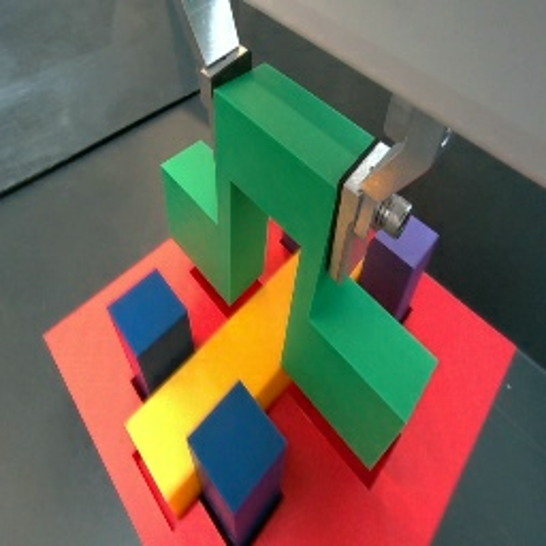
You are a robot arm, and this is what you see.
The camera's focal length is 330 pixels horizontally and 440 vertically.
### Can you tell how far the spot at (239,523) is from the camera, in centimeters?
Approximately 13.8 centimeters.

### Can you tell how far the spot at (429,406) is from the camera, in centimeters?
It's about 20.5 centimeters away.

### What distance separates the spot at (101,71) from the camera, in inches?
I'd say 16.8 inches.

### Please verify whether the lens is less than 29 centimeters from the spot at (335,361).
yes

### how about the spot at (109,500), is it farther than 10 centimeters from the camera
yes

